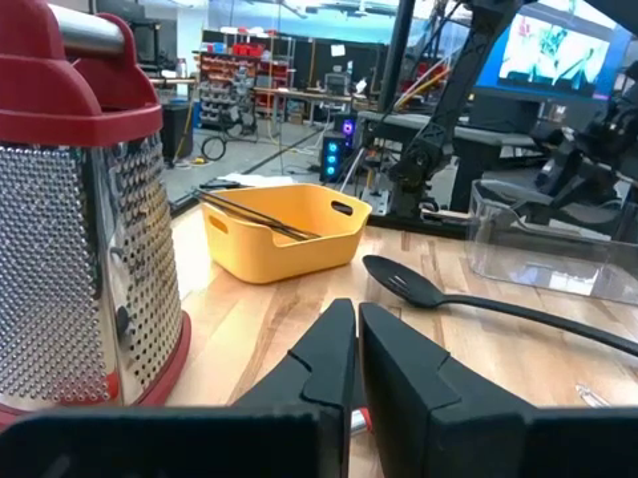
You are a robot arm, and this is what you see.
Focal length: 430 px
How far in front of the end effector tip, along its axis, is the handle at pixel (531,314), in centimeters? 33.3cm from the fingertips.
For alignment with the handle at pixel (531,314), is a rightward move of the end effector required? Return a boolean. true
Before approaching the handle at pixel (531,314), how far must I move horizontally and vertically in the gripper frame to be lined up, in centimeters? Shift 23.0cm right and 18.6cm down.
